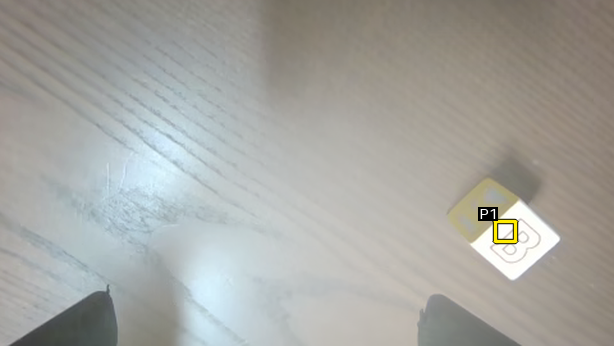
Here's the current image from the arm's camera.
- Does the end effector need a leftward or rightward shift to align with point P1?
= right
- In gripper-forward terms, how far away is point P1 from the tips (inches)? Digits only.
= 3.3
